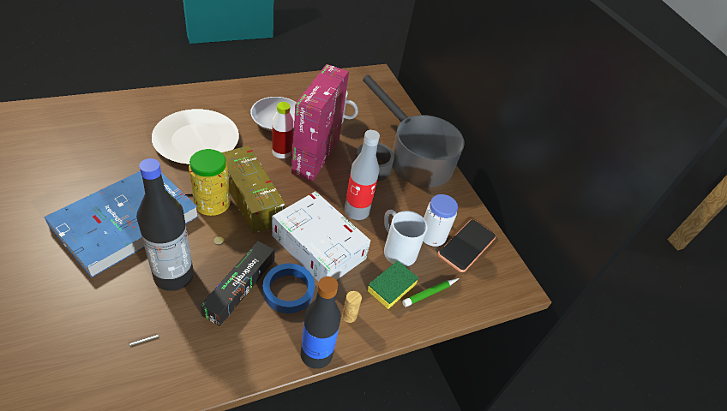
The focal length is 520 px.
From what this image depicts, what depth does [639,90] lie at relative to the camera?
0.894 meters

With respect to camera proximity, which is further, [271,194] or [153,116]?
[153,116]

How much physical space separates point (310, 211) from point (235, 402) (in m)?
0.402

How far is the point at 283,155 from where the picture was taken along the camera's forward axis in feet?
4.231

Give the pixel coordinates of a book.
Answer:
(108,223)

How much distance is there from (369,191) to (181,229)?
1.336ft

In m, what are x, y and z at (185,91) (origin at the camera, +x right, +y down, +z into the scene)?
(-0.485, -0.312, 1.419)

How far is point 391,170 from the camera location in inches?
52.11

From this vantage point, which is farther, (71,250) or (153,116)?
(153,116)

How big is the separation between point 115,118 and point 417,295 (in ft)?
2.865

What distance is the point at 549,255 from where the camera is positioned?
3.900 ft

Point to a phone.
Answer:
(466, 246)

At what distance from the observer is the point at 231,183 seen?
3.800ft

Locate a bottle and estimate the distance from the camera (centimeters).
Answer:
(164, 231), 87.8 centimeters

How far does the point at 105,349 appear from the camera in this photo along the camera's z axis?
35.91 inches

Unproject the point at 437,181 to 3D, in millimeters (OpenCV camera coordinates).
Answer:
(184, -59, 1295)

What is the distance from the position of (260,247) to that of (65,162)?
1.710 feet

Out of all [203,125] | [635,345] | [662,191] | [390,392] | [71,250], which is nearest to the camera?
[662,191]

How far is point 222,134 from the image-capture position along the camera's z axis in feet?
4.313

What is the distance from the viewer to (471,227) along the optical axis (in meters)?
1.221
